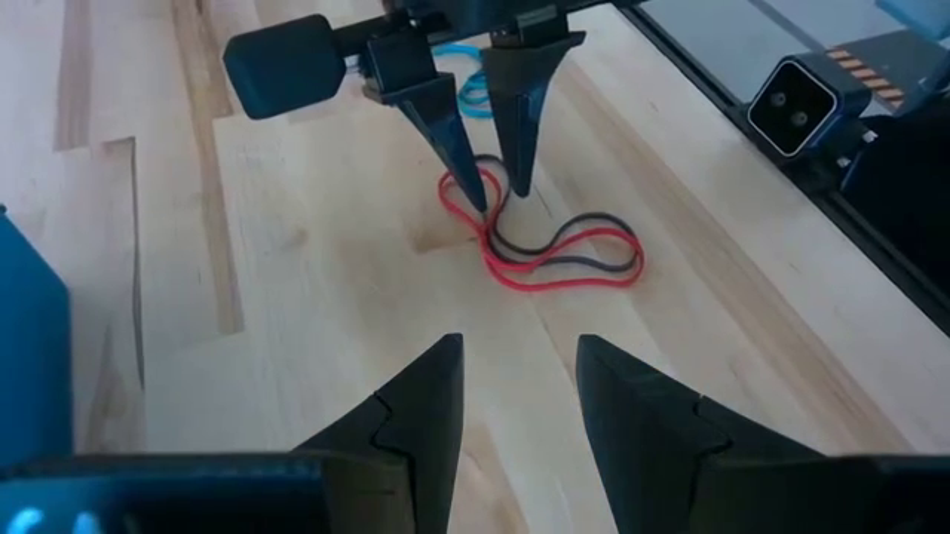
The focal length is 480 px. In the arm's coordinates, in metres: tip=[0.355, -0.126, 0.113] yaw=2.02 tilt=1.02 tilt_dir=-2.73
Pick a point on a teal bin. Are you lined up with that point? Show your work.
Teal bin: at (34, 297)
Going straight down, the gripper lands at: (492, 481)
Gap right in the picture ≈ -0.190 m
Gap up in the picture ≈ 0.060 m
Picture right, in the arm's axes = (cos(yaw), sin(yaw)) = (cos(2.02), sin(2.02)) = (-0.434, 0.901)
Picture up, in the arm's axes = (-sin(yaw), cos(yaw)) = (-0.901, -0.434)
Move = gap right · picture right + gap up · picture up = -0.190 · (-0.434, 0.901) + 0.060 · (-0.901, -0.434) = (0.028, -0.197) m
Goal = tip + move = (0.355, -0.126) + (0.028, -0.197) = (0.383, -0.323) m
Distance to move = √(0.028² + (-0.197)²) = 0.199 m
Lined up (within 0.02 m)? 0.199 ≥ 0.02, so no
